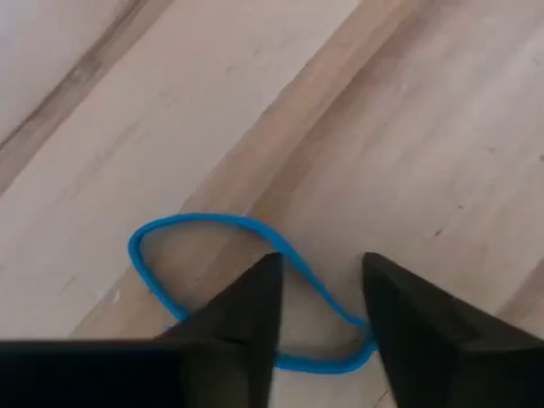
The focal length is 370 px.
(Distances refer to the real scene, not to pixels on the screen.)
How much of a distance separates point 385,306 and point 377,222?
0.025m

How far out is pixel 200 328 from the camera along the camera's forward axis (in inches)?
2.52

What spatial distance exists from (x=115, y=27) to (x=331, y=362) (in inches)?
4.45

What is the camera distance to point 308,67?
0.337 ft

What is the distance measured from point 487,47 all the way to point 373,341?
0.291 ft

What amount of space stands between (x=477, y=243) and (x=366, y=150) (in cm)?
4.1

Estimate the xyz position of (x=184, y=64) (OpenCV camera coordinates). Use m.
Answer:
(-0.025, -0.040, 0.105)

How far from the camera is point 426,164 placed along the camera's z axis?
0.101 m

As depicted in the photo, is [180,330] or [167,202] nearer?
[180,330]

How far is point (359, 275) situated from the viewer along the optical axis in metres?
0.102

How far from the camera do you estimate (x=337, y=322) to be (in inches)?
4.04

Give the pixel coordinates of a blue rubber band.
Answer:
(223, 272)

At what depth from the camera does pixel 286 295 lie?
0.340 ft

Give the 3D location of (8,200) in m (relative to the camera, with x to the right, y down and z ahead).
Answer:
(-0.076, -0.001, 0.109)

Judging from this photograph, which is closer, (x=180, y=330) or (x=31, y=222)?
(x=180, y=330)

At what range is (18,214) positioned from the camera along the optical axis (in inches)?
4.29

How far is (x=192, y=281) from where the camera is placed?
10.5cm
